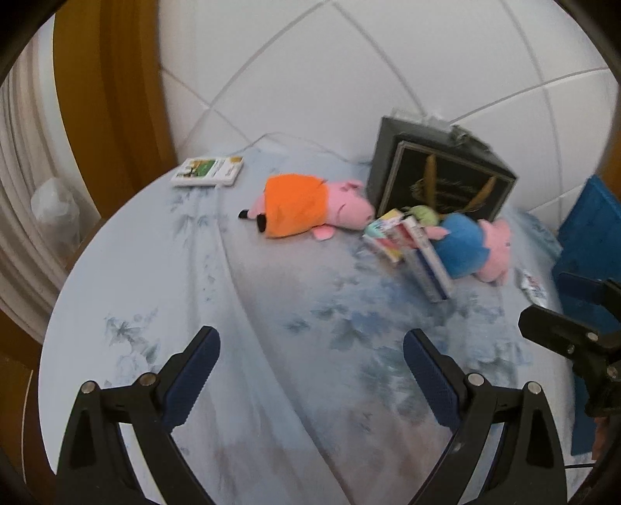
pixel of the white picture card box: 210,171
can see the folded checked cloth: no
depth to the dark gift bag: 0.345m
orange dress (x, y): 307,206
